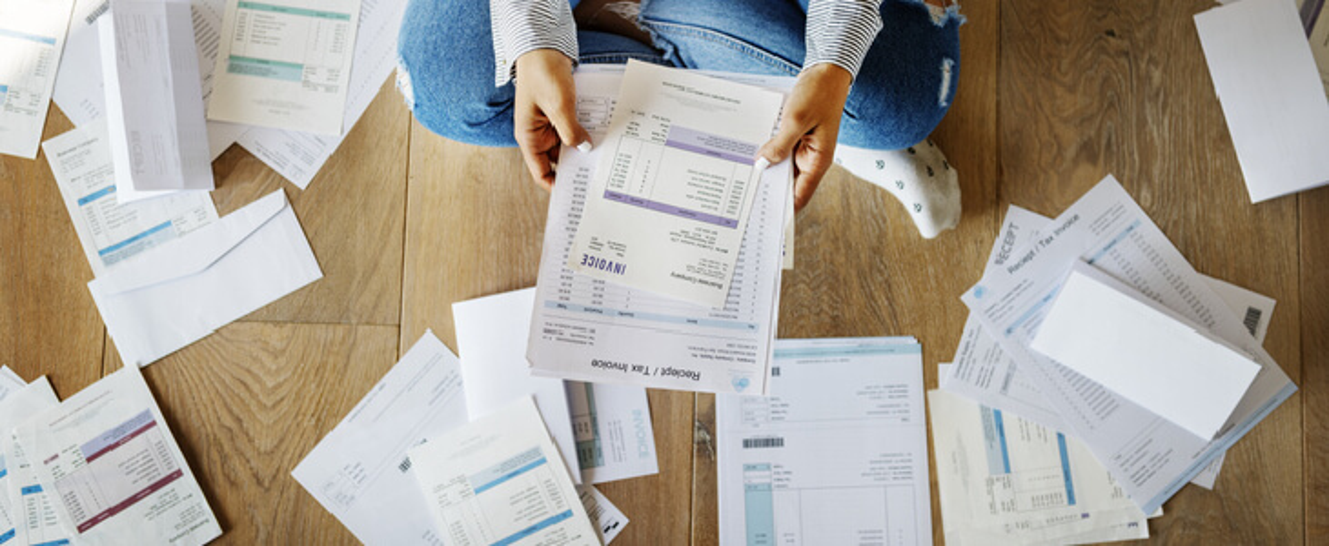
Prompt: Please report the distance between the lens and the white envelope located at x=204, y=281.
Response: 43.8 inches

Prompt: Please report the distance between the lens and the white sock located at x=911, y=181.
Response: 41.4 inches

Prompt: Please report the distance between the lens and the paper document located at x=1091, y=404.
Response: 42.6 inches

